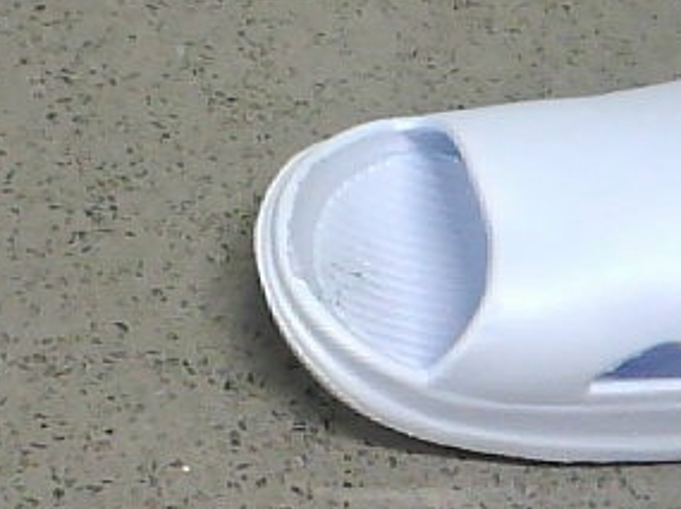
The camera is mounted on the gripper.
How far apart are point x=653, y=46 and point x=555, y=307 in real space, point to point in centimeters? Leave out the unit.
16.8
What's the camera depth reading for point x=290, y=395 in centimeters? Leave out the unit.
27.5
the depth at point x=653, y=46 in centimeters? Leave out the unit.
39.0
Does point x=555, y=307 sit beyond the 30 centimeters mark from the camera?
Nope.
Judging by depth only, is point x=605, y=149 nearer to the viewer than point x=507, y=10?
Yep.
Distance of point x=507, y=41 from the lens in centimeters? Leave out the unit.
37.5
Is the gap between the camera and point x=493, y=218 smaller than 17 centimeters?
Nope.
